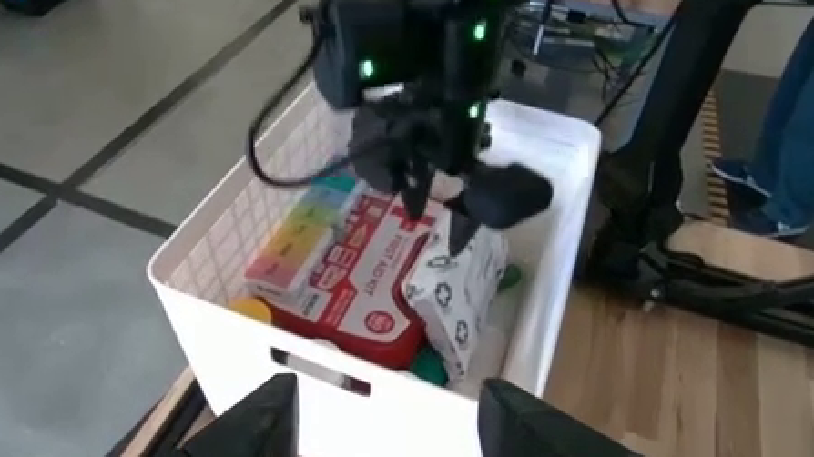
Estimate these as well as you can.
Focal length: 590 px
1. Does the white lattice bin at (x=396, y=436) lie closer than 0.28 m to the tips of the claw?
No.
